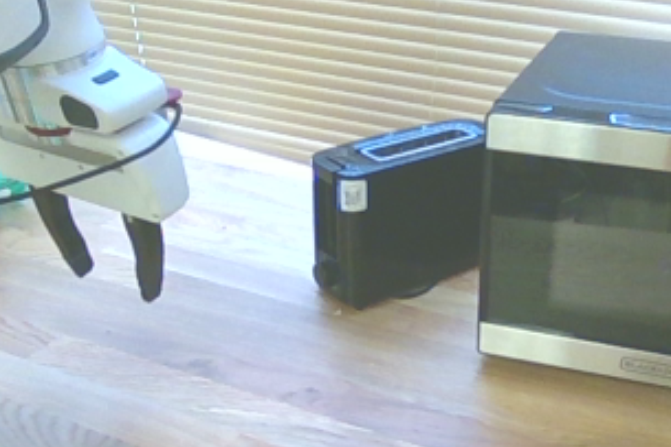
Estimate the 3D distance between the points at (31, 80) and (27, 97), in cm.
1.5
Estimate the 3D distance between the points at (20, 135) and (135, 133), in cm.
13.2
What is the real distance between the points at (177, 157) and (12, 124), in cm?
15.1
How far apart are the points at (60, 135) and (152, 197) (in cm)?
8.6
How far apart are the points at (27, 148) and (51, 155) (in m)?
0.028
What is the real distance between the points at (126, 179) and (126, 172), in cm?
0.6
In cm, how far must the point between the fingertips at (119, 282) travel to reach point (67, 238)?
5.8
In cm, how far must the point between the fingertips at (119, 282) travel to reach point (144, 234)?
9.3
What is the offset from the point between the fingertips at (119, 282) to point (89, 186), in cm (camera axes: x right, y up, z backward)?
0.8, 7.5, 8.9
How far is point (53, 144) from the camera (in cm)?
68.7
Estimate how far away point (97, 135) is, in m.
0.635
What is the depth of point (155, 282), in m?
0.747
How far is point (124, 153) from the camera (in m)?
0.634
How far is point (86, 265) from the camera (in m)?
0.793
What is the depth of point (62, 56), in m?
0.619
